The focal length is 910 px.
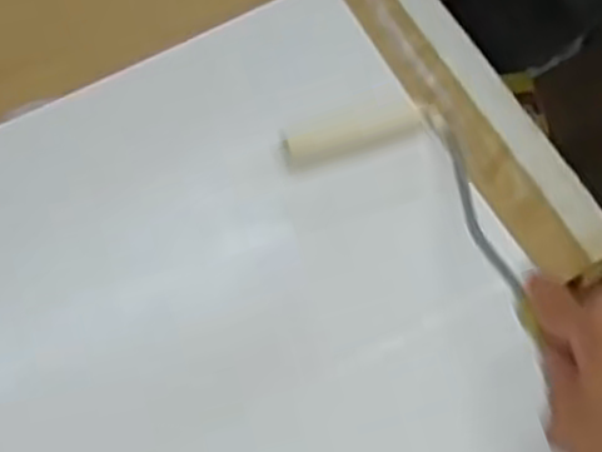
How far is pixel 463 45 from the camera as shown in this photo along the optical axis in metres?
0.647

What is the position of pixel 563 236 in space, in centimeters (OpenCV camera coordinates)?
(16.8, 0.6, 61.1)

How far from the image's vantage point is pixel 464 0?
101.9cm

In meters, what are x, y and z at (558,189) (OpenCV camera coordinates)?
(0.167, -0.024, 0.620)

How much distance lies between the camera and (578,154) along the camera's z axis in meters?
1.133

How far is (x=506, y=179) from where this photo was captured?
0.622 meters

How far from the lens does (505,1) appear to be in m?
1.014

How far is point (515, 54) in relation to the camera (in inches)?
40.99

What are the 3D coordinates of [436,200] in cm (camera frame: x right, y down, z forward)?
(8.6, -1.7, 60.3)

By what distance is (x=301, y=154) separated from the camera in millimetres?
603

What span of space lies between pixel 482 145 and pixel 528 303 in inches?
6.60

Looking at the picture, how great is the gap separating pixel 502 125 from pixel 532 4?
1.412 ft

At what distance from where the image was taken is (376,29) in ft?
2.139

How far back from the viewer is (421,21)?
2.138 feet

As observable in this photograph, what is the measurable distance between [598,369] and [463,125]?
253 mm
